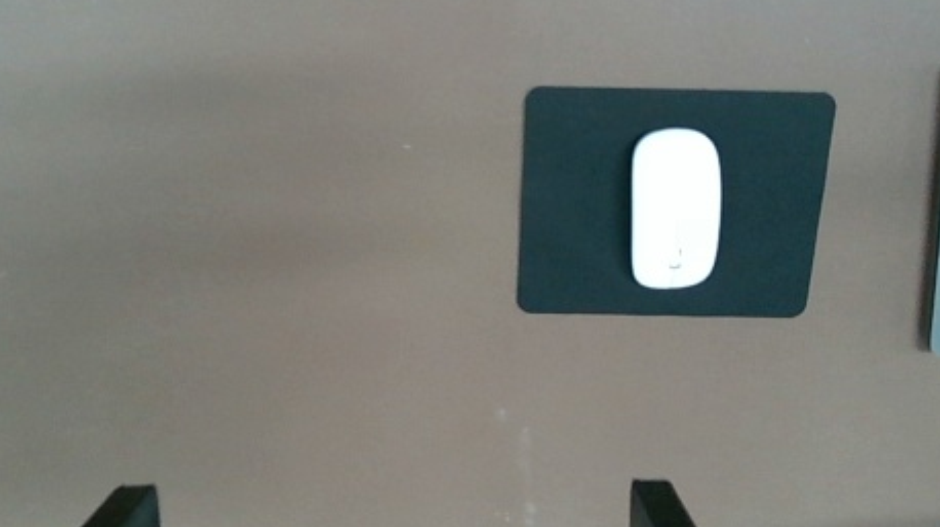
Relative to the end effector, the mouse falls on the right.
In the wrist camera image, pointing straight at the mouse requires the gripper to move up.
